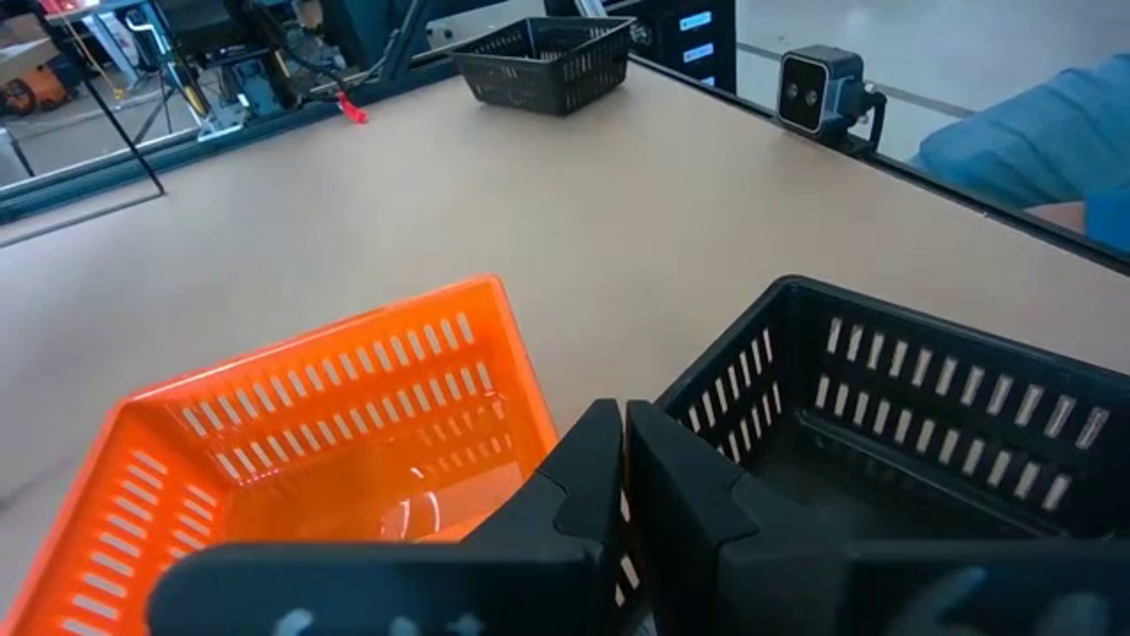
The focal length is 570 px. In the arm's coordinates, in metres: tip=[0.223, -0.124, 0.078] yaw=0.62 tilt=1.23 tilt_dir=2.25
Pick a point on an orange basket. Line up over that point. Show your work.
Orange basket: at (336, 424)
Spot straight below the gripper: (664, 634)
Error right in the image ≈ -0.125 m
Error up in the image ≈ 0.086 m
Image right, in the arm's axes = (cos(yaw), sin(yaw)) = (cos(0.62), sin(0.62)) = (0.814, 0.581)
Image up, in the arm's axes = (-sin(yaw), cos(yaw)) = (-0.581, 0.814)
Move = error right · image right + error up · image up = -0.125 · (0.814, 0.581) + 0.086 · (-0.581, 0.814) = (-0.152, -0.003) m
Target = tip + move = (0.223, -0.124) + (-0.152, -0.003) = (0.071, -0.127) m
Distance to move = √((-0.152)² + (-0.003)²) = 0.152 m
Lined up before the move (within 0.02 m)? 0.152 ≥ 0.02, so no
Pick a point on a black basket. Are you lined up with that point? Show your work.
Black basket: at (919, 424)
Spot straight below the gripper: (664, 634)
Error right in the image ≈ 0.089 m
Error up in the image ≈ 0.048 m
Image right, in the arm's axes = (cos(yaw), sin(yaw)) = (cos(0.62), sin(0.62)) = (0.814, 0.581)
Image up, in the arm's axes = (-sin(yaw), cos(yaw)) = (-0.581, 0.814)
Move = error right · image right + error up · image up = 0.089 · (0.814, 0.581) + 0.048 · (-0.581, 0.814) = (0.045, 0.091) m
Target = tip + move = (0.223, -0.124) + (0.045, 0.091) = (0.268, -0.033) m
Distance to move = √(0.045² + 0.091²) = 0.102 m
Lined up (within 0.02 m)? 0.102 ≥ 0.02, so no
